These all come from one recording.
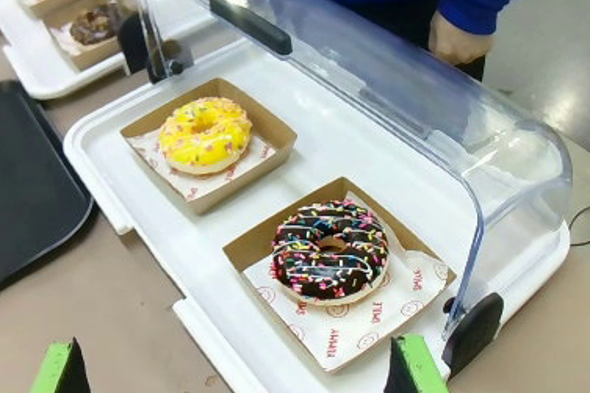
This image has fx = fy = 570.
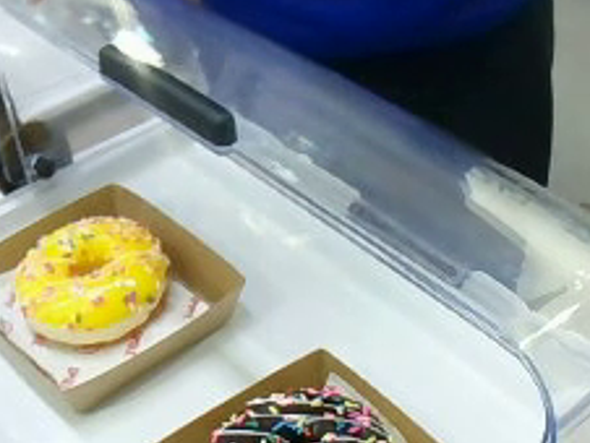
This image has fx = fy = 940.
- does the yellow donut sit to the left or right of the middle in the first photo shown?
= left
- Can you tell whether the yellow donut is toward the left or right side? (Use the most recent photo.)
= left
